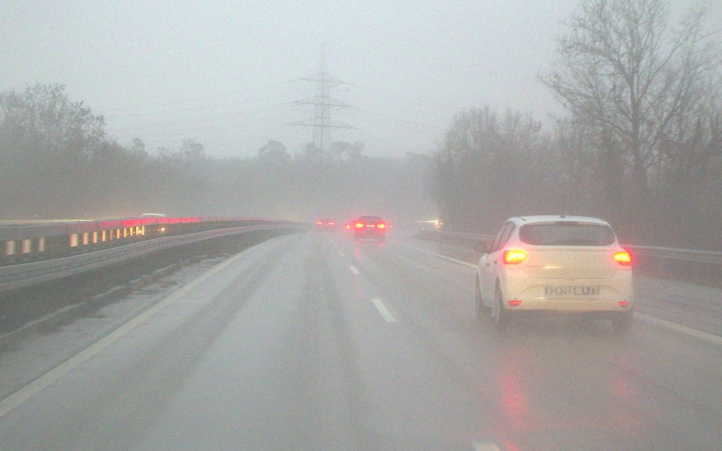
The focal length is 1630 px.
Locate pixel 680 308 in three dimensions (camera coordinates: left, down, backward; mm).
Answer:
(-3767, 976, -19231)

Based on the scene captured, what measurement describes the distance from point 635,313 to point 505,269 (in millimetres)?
2830

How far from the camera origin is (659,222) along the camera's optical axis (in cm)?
1934

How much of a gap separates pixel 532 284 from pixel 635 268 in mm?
1242

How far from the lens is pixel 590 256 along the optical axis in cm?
1938

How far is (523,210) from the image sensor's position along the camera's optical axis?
19.5 metres

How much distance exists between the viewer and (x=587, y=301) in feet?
63.4

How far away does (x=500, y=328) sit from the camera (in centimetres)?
1957

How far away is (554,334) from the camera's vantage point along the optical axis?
19383 millimetres

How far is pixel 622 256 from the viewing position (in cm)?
1939

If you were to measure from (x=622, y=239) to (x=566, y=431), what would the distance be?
2.37 m

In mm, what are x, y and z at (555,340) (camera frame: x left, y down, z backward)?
(-2314, 1365, -19377)

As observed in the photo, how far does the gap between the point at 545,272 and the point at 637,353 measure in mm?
1440

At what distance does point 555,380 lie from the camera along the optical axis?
1929 cm

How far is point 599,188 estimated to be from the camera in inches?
767

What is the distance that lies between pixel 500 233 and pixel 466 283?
744 mm

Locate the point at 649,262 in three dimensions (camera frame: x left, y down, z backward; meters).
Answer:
(-3.44, 0.44, -19.43)

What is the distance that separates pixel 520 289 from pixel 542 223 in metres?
0.90
